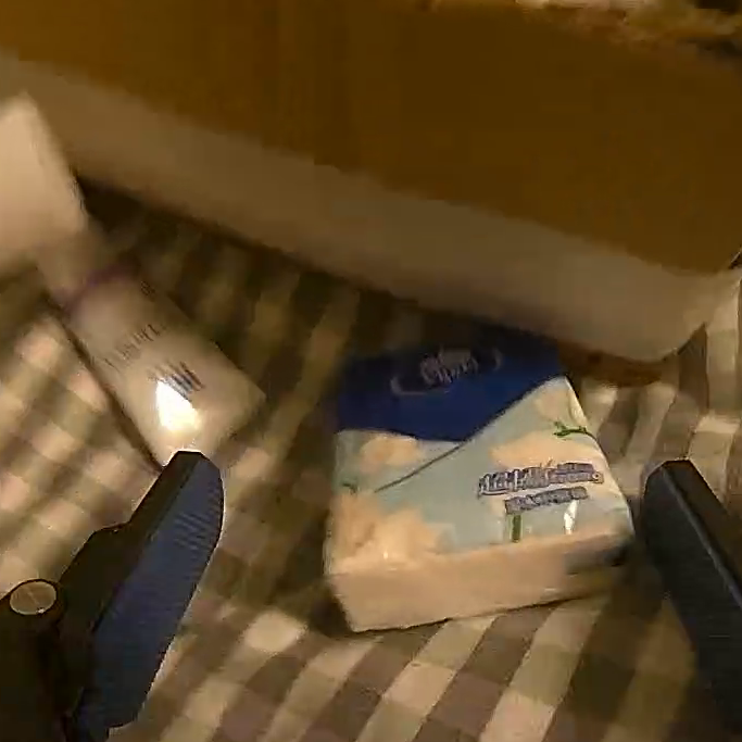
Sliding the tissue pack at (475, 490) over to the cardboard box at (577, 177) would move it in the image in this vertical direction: up.
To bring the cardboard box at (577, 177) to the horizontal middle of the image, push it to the left.
